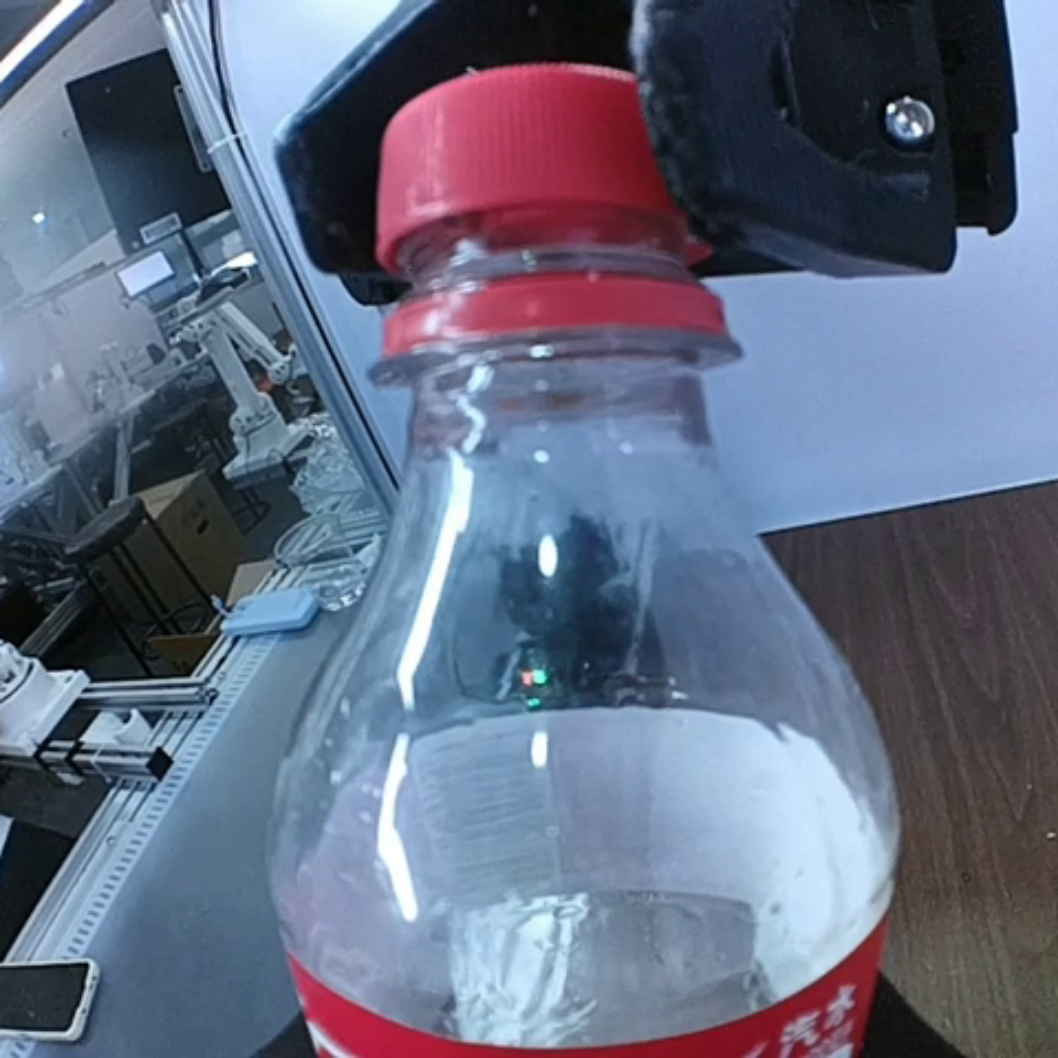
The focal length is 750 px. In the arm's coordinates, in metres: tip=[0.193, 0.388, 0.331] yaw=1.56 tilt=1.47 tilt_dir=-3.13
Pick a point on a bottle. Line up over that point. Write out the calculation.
Bottle: pixel (585, 814)
Where the gripper would land: (604, 925)
Offset right in the picture ≈ 0.013 m, ignoring height (the point only appears left of the landing spot because of the viewpoint)
Offset up in the picture ≈ -0.021 m, ignoring height (the point only appears above the landing spot because of the viewpoint)
Picture right, in the arm's axes = (cos(yaw), sin(yaw)) = (cos(1.56), sin(1.56)) = (0.011, 1.000)
Picture up, in the arm's axes = (-sin(yaw), cos(yaw)) = (-1.000, 0.011)
Move = offset right · picture right + offset up · picture up = 0.013 · (0.011, 1.000) + (-0.021) · (-1.000, 0.011) = (0.021, 0.013) m
New position = tip + move = (0.193, 0.388) + (0.021, 0.013) = (0.214, 0.401) m
Length of the move = √(0.021² + 0.013²) = 0.025 m
Lined up to begin with (within 0.02 m)? 0.025 ≥ 0.02, so no
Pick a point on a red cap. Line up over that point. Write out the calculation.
Red cap: pixel (505, 137)
Where the gripper would land: (604, 925)
Offset right in the picture ≈ 0.020 m, ignoring height (the point only appears left of the landing spot because of the viewpoint)
Offset up in the picture ≈ 0.009 m
Picture right, in the arm's axes = (cos(yaw), sin(yaw)) = (cos(1.56), sin(1.56)) = (0.011, 1.000)
Picture up, in the arm's axes = (-sin(yaw), cos(yaw)) = (-1.000, 0.011)
Move = offset right · picture right + offset up · picture up = 0.020 · (0.011, 1.000) + 0.009 · (-1.000, 0.011) = (-0.009, 0.020) m
New position = tip + move = (0.193, 0.388) + (-0.009, 0.020) = (0.184, 0.408) m
Length of the move = √((-0.009)² + 0.020²) = 0.022 m
Lined up to begin with (within 0.02 m)? 0.022 ≥ 0.02, so no
